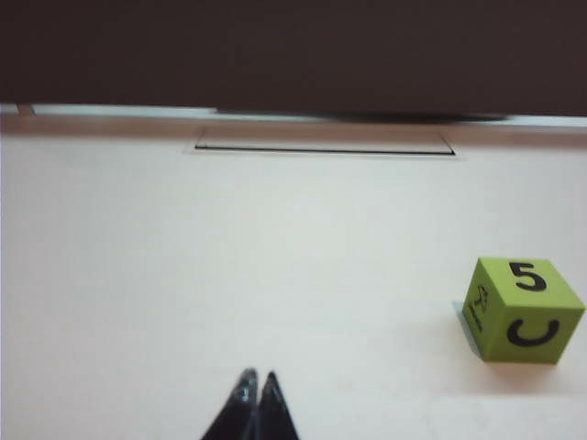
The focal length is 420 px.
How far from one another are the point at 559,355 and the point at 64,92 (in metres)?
0.751

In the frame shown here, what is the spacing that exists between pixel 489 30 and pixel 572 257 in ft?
1.267

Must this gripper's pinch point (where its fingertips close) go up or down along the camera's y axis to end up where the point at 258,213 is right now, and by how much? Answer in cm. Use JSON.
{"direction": "up", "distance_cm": 4.7}

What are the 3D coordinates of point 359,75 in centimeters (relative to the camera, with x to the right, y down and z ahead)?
(9.1, -22.9, 65.6)

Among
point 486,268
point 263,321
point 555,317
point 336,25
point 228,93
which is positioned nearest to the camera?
point 555,317

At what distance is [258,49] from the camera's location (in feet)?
2.089

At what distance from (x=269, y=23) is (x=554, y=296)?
1.742ft

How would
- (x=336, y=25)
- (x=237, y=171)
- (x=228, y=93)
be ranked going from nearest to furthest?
(x=237, y=171), (x=336, y=25), (x=228, y=93)

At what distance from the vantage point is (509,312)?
0.257m

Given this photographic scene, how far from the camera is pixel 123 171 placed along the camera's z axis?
529mm

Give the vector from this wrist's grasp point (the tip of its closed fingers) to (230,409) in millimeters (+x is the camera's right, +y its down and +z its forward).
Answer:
(-5, 0, -12)

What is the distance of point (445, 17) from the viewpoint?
23.83 inches

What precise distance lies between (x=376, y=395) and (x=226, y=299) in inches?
5.36

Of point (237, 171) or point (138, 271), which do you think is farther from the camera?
point (237, 171)

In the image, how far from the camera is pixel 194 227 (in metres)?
0.420

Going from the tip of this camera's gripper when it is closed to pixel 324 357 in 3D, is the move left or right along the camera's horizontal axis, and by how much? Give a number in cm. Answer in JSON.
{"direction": "right", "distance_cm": 2.5}

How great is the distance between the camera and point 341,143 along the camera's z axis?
62.8cm

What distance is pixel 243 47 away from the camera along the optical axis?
0.636 m

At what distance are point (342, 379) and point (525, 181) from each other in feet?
1.292

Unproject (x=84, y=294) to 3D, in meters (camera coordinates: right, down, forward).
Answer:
(-0.172, 0.059, 0.333)

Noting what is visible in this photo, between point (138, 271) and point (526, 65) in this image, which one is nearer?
point (138, 271)

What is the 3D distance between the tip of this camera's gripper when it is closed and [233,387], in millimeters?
183

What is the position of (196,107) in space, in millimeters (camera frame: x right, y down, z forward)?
(-174, -189, 695)

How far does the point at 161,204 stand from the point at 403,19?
0.434m

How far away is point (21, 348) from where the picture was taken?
285mm

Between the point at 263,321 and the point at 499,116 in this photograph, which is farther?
the point at 499,116

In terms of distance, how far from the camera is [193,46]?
0.637 m
